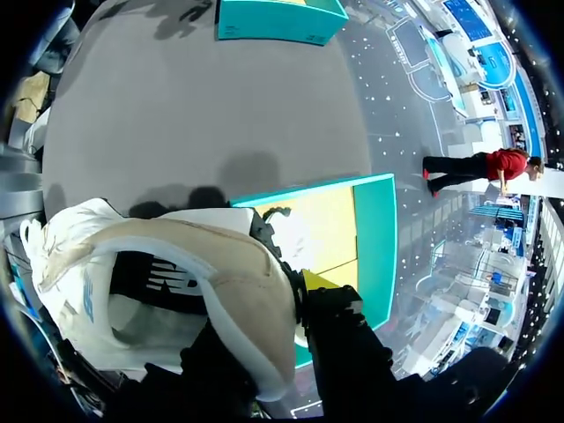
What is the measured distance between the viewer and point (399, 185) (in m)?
0.516

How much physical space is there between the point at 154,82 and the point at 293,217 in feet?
1.438

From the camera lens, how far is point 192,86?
1.030 ft

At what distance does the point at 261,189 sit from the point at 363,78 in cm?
46.6

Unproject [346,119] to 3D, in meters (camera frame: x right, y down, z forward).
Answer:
(0.159, -0.219, 0.437)

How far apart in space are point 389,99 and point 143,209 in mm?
763

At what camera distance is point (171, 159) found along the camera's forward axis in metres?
0.318

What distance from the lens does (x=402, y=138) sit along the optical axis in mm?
513

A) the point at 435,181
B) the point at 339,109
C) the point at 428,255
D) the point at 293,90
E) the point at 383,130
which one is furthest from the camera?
the point at 428,255

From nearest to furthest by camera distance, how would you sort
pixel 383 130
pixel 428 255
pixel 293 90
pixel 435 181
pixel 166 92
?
pixel 166 92, pixel 293 90, pixel 383 130, pixel 435 181, pixel 428 255

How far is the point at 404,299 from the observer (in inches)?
23.58

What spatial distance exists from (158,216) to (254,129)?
0.883 feet

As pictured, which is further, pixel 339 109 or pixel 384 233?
pixel 339 109

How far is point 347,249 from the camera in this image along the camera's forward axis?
1.493 ft

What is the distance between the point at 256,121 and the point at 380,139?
35.8 cm

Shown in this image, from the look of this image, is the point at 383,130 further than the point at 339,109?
Yes

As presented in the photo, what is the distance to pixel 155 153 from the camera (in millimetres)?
305

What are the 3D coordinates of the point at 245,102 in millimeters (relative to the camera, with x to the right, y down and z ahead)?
(-88, -217, 356)

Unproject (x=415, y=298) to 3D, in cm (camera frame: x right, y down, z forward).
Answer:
(60.7, 44.7, 63.7)

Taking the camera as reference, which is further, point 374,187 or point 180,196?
point 374,187

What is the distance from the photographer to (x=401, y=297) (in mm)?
586

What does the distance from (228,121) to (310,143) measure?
7.39 inches

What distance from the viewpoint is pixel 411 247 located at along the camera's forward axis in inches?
22.30
